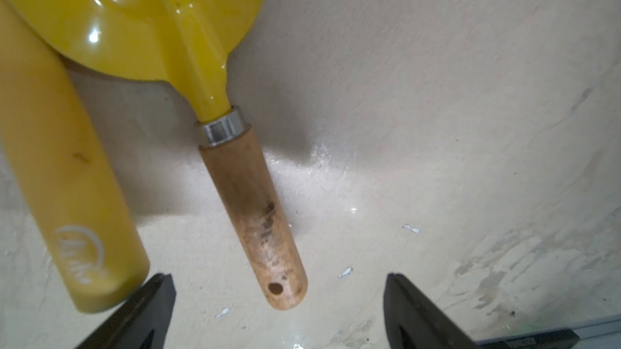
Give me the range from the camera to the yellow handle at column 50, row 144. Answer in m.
0.070 metres
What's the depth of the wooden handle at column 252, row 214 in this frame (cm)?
9.4 centimetres
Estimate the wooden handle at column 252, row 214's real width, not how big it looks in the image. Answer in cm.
2.0 centimetres
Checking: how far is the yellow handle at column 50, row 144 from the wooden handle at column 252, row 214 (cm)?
6.3 centimetres
